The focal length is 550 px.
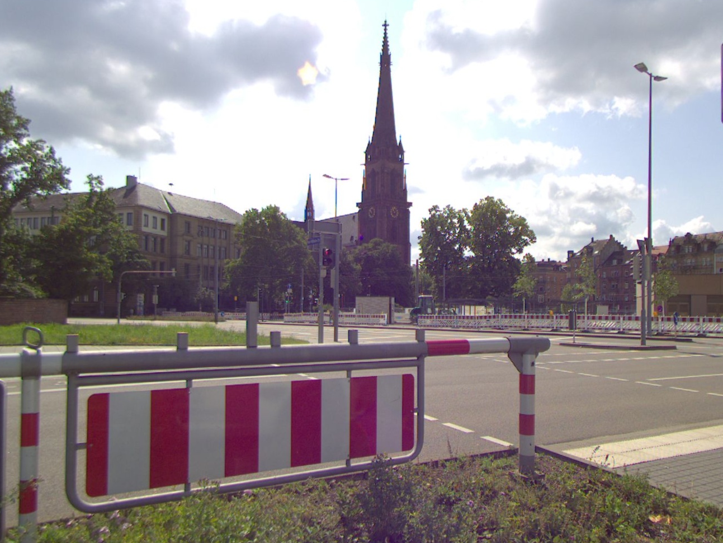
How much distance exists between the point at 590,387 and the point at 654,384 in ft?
5.42

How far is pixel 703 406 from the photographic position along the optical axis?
7146 millimetres

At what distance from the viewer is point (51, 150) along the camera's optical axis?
55444 millimetres

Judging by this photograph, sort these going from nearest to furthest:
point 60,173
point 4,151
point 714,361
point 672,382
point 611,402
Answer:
point 611,402 → point 672,382 → point 714,361 → point 4,151 → point 60,173

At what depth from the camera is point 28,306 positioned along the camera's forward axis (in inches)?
1774

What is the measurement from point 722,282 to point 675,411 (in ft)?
152

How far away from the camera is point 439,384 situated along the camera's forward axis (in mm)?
9206

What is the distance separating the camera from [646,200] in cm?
2630

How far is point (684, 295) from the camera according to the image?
46.8 metres

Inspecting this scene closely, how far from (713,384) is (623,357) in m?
4.32

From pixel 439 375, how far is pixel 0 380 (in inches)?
297

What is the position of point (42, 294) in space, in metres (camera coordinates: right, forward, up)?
(-27.06, 47.39, -1.94)

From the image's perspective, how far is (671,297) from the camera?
154 ft

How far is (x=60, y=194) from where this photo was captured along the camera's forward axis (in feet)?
191

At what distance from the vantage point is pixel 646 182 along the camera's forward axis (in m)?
26.3

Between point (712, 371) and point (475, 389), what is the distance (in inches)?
259

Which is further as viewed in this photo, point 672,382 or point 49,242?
point 49,242

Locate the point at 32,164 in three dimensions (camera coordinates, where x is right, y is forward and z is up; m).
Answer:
(-31.30, 53.68, 9.74)

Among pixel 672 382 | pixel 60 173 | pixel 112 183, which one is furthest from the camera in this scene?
pixel 112 183

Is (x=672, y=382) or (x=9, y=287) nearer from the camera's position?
(x=672, y=382)

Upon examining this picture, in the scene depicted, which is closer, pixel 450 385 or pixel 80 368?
pixel 450 385

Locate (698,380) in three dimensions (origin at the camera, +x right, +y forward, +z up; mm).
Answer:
(6508, 10399, -2036)

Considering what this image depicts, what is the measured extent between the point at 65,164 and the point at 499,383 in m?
59.0
